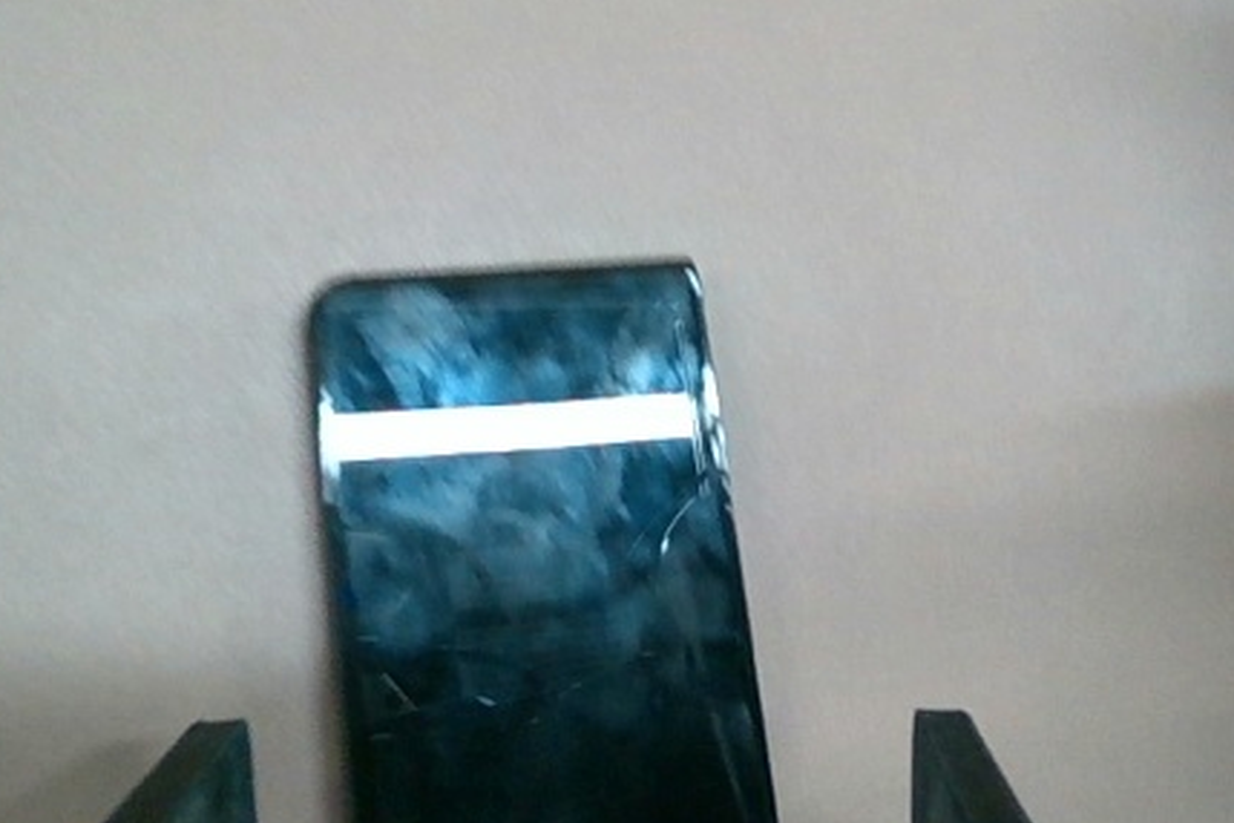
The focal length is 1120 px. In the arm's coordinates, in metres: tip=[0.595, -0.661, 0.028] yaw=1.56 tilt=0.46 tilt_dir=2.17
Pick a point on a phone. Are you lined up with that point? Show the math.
Phone: at (536, 617)
Spot straight below the gripper: (539, 707)
Error right in the image ≈ -0.001 m
Error up in the image ≈ 0.015 m
Image right, in the arm's axes = (cos(yaw), sin(yaw)) = (cos(1.56), sin(1.56)) = (0.011, 1.000)
Image up, in the arm's axes = (-sin(yaw), cos(yaw)) = (-1.000, 0.011)
Move = error right × image right + error up × image up = -0.001 × (0.011, 1.000) + 0.015 × (-1.000, 0.011) = (-0.015, -0.001) m
New position = tip + move = (0.595, -0.661) + (-0.015, -0.001) = (0.580, -0.662) m
Distance to move = √((-0.015)² + (-0.001)²) = 0.015 m
Lined up (within 0.02 m)? 0.015 < 0.02, so yes
